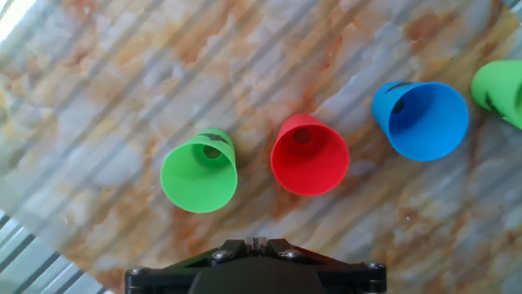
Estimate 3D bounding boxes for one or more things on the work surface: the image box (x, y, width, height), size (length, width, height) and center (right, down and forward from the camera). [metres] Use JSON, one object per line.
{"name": "blue cup", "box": [372, 82, 98, 79], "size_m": [0.076, 0.073, 0.090], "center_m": [0.155, -0.035, 0.388]}
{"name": "green cup", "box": [161, 129, 77, 84], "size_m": [0.075, 0.071, 0.091], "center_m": [-0.059, 0.019, 0.407]}
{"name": "red cup", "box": [271, 114, 79, 83], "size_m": [0.076, 0.072, 0.091], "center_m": [0.050, -0.001, 0.399]}

